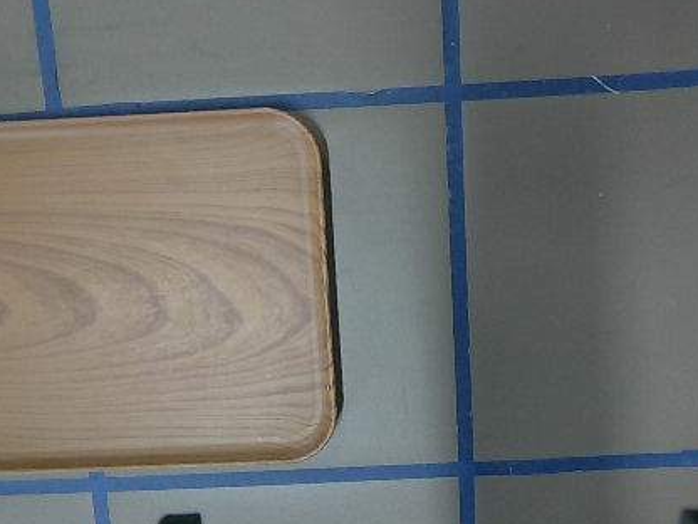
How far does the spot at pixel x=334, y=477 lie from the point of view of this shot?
I'd estimate 514 millimetres.

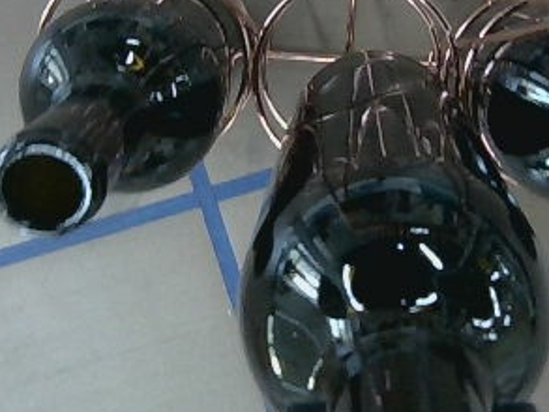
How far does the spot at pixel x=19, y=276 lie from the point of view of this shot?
I'd estimate 498 millimetres.

